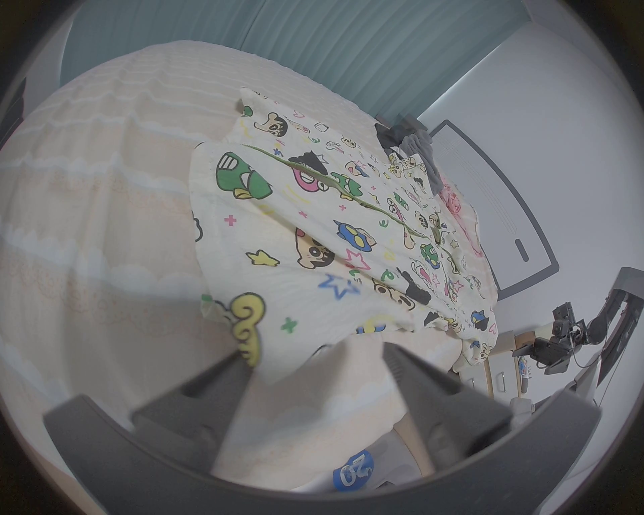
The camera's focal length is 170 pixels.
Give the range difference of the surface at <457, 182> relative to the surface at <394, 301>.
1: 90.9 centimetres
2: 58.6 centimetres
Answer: 1: 90.9 centimetres
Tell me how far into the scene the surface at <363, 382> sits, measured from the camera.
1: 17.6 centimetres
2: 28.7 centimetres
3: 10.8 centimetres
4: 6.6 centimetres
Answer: 3: 10.8 centimetres
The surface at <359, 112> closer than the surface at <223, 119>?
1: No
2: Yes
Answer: 1: No
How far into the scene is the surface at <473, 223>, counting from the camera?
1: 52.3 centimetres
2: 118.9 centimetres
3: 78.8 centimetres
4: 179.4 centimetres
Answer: 3: 78.8 centimetres
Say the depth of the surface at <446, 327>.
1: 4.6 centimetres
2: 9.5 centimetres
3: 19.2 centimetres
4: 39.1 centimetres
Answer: 3: 19.2 centimetres
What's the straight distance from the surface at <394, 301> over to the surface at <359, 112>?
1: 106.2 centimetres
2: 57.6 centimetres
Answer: 1: 106.2 centimetres
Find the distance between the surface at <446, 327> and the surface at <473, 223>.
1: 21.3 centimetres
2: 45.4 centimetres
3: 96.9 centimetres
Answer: 3: 96.9 centimetres
